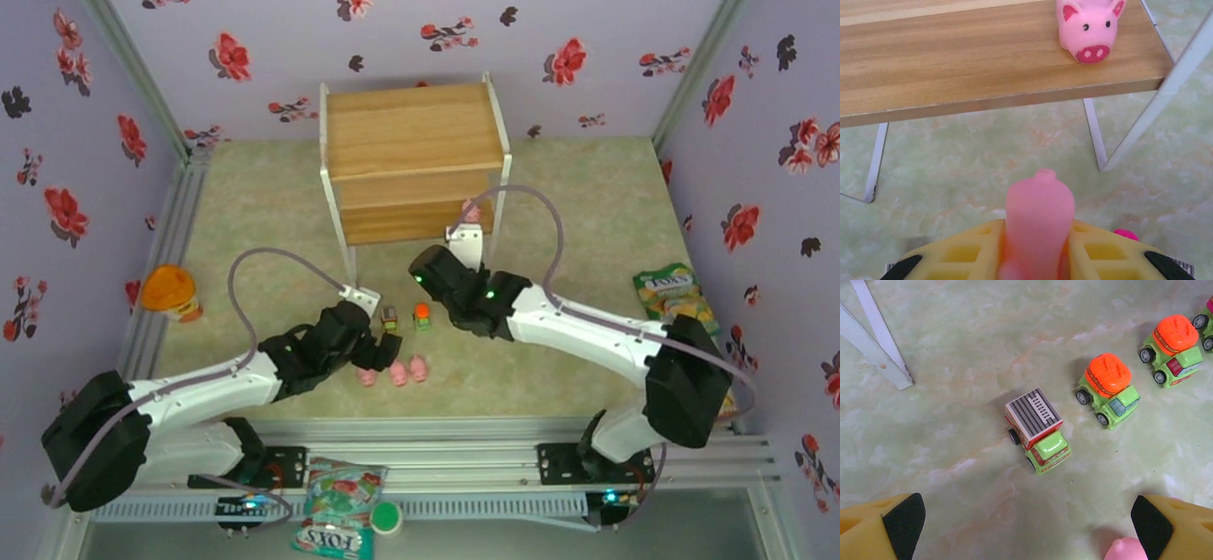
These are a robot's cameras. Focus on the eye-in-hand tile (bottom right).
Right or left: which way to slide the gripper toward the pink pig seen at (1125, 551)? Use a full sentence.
To bring the tool in line with the pink pig seen at (1125, 551), nudge it right.

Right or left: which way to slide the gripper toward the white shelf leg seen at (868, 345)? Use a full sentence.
To bring the tool in line with the white shelf leg seen at (868, 345), nudge it left.

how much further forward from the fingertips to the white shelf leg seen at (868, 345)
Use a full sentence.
The fingertips would draw even with the white shelf leg seen at (868, 345) after a forward move of 6.8 centimetres.

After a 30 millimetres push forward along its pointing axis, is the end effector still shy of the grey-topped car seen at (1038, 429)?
yes

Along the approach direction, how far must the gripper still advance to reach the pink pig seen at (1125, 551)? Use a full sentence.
Only counting the approach direction, the pink pig seen at (1125, 551) is forward of the fingertip plane by 1.1 centimetres.

